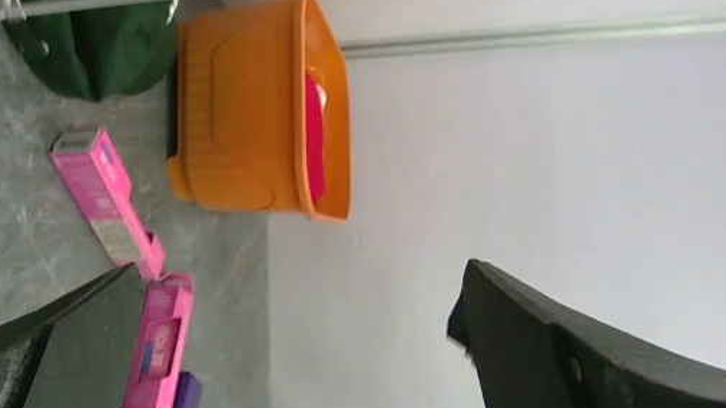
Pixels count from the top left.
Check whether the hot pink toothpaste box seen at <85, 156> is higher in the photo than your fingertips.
Yes.
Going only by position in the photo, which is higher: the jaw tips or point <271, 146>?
Point <271, 146>.
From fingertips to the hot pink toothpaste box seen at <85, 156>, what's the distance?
34 centimeters.
